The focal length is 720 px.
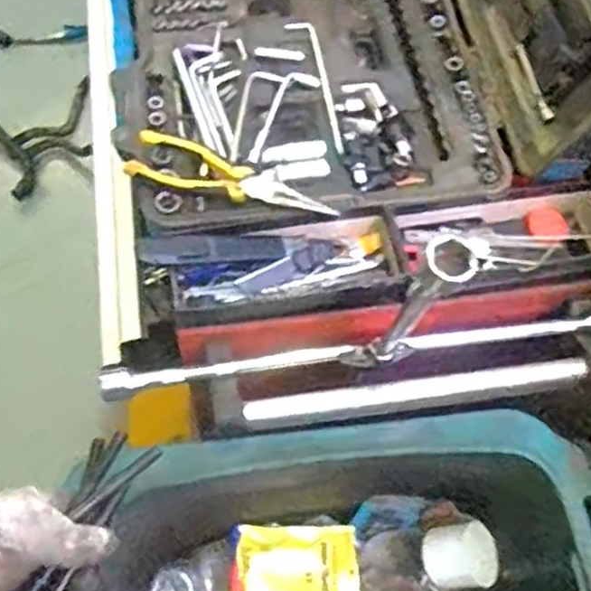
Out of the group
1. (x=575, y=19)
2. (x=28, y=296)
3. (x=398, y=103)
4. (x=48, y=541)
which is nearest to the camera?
(x=48, y=541)

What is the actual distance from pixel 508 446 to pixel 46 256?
133.8 cm

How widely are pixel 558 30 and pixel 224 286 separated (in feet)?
1.282

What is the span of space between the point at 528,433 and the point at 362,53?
427 millimetres

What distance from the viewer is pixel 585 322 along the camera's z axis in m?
0.688

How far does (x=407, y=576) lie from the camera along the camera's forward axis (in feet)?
2.850

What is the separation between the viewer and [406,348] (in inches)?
26.40

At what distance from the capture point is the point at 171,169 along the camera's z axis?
0.670 metres

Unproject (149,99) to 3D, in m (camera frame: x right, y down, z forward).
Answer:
(-0.144, -0.192, 0.699)

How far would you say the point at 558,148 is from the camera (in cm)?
64.0

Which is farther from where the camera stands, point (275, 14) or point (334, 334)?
point (275, 14)

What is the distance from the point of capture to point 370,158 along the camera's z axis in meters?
0.701

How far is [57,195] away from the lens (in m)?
1.735

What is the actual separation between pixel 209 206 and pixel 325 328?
0.154 m

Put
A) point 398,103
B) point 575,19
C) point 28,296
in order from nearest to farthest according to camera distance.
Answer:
point 575,19, point 398,103, point 28,296

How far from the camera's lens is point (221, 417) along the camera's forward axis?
648mm

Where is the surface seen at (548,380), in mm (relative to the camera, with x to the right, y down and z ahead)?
(235, 79, 678)

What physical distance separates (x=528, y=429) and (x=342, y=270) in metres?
0.226

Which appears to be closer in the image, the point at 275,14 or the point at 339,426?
the point at 339,426

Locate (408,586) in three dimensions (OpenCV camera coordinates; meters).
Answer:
(0.132, 0.339, 0.867)

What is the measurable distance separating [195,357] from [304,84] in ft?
0.975

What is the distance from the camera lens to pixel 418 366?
670mm

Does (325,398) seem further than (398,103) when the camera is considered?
No
